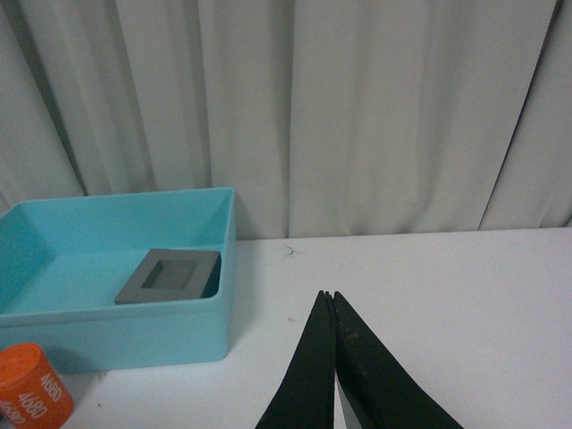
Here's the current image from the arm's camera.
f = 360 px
From the viewpoint of this photo, the spot at (x=336, y=54) is 0.424 m away.
From the look of it, the spot at (x=193, y=137) is 0.492 m from the camera.
The segment joining the spot at (x=232, y=197) and the spot at (x=121, y=79) has a length of 0.209 m.
Measured from the camera, the spot at (x=232, y=197) is 0.507 m away.
The scene depth at the spot at (x=535, y=259) is 0.536 m.
